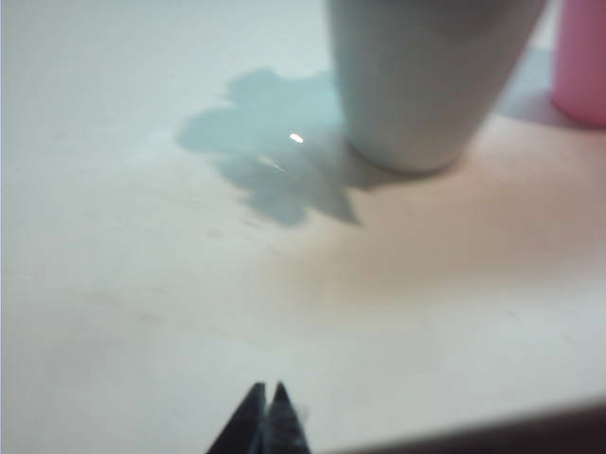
The pink can at (581, 57) has a depth from the camera of 12.2 in.
The side offset from the fingertips to the white pot at (426, 76) works out to 2.7 in to the right.
Relative to the camera, the white pot at (426, 76) sits at a depth of 8.8 in.
Lining up the fingers on the pink can at (581, 57) means moving them 7.9 in to the right and 1.5 in up.
The tool-frame vertical offset from the gripper line to the white pot at (426, 76) comes out to 1.6 in up.
